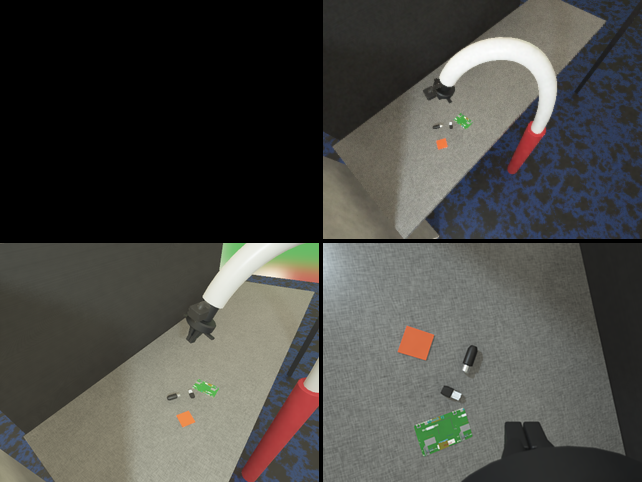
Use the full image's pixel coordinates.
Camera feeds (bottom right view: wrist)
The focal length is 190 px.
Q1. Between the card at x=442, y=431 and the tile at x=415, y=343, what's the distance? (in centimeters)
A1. 15.5cm

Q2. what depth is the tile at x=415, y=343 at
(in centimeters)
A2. 31.1cm

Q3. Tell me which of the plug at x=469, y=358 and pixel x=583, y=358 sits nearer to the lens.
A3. The plug at x=469, y=358

